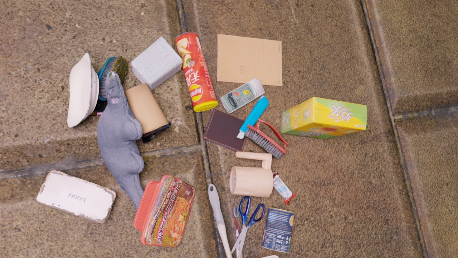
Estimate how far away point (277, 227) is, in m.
0.874
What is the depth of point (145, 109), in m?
0.808
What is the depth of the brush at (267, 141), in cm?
94.3
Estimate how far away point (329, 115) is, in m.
0.895
